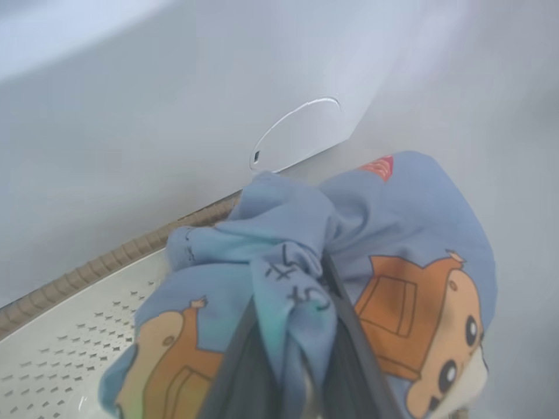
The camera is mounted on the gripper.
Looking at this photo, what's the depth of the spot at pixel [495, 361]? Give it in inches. About 11.4 inches.
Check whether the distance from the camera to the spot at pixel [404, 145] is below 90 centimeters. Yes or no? Yes.
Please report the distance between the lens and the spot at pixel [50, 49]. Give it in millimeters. About 101 millimeters.
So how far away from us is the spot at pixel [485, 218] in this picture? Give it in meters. About 0.345 meters.
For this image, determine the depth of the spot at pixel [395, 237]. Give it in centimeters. About 10.5 centimeters.
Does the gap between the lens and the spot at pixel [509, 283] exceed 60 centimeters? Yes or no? No.
